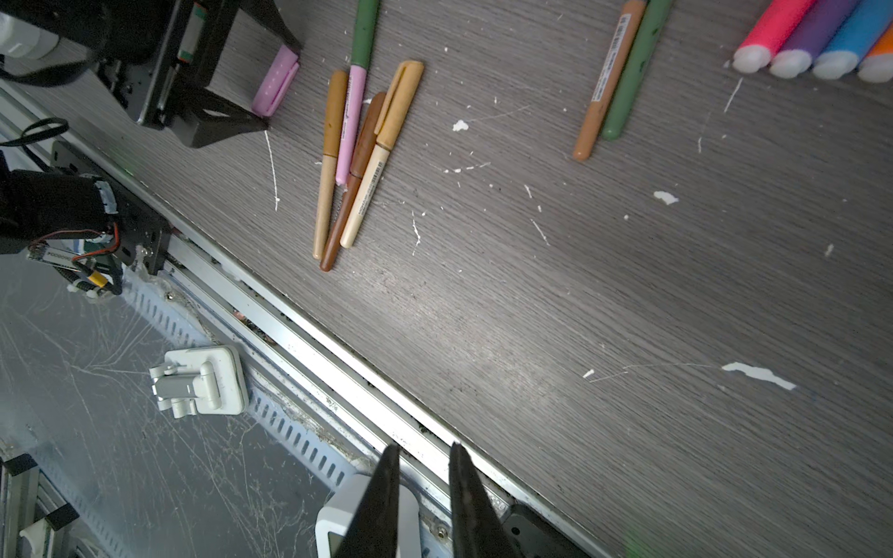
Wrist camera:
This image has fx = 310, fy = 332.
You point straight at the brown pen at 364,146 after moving 4.5 centimetres left and 6.7 centimetres up.
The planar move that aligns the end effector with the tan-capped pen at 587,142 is 10.0 centimetres right and 7.3 centimetres up.
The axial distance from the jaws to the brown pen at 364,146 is 19.5 centimetres.
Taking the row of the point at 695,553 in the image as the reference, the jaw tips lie above it.
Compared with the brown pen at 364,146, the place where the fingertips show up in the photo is lower.
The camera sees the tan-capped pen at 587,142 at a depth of 18.9 centimetres.
